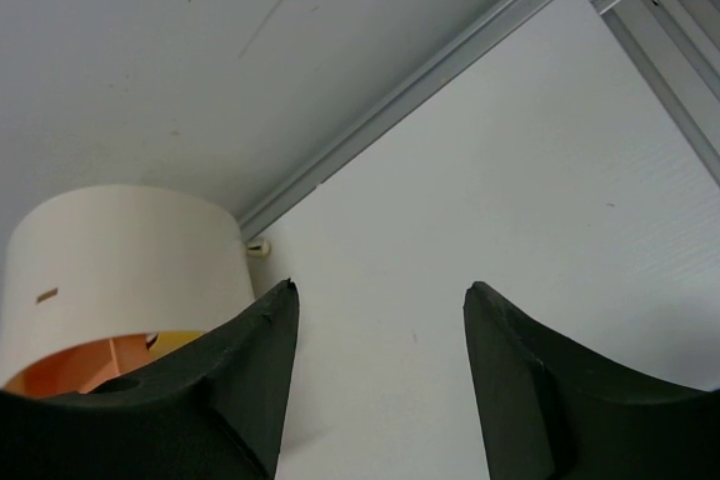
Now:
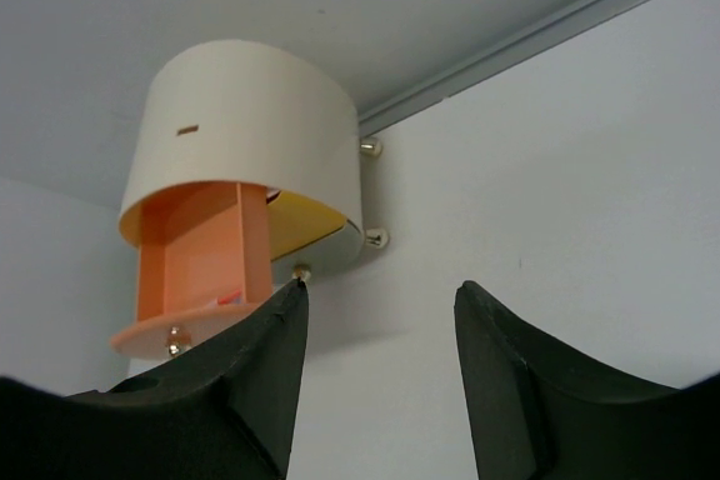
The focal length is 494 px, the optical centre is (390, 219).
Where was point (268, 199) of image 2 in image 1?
[148, 344]
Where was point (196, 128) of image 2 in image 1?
[55, 291]
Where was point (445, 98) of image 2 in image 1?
[316, 185]
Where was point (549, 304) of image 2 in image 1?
[449, 371]
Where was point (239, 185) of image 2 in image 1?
[111, 341]
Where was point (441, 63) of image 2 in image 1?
[306, 151]
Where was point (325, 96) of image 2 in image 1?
[193, 218]
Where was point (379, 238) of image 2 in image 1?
hidden
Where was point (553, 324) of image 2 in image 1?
[457, 391]
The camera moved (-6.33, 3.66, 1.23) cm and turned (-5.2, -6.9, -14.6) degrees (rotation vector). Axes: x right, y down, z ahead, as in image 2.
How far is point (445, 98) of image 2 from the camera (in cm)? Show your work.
Same point in image 1: (316, 185)
Lens distortion: small
With the camera's turn undone = (316, 185) rotated by (5.2, 6.9, 14.6) degrees = (392, 130)
Disparity in x = 392 − 445 = -53 px
Pixels from centre = 392 − 390 = 2 px
Depth = (focal length × move right − pixels from centre × move ahead) / disparity = (494 × (-6.33) − 2 × 1.23) / (-53) = (-3127.02 − 2.46) / (-53) = -3129.48 / (-53) = 59.0 cm
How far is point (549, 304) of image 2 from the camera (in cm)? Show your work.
Same point in image 1: (449, 371)
Lens distortion: small
With the camera's turn undone = (449, 371) rotated by (5.2, 6.9, 14.6) degrees = (473, 343)
Disparity in x = 473 − 549 = -76 px
Pixels from centre = 473 − 390 = 83 px
Depth = (focal length × move right − pixels from centre × move ahead) / disparity = (494 × (-6.33) − 83 × 1.23) / (-76) = (-3127.02 − 102.09) / (-76) = -3229.11 / (-76) = 42.5 cm
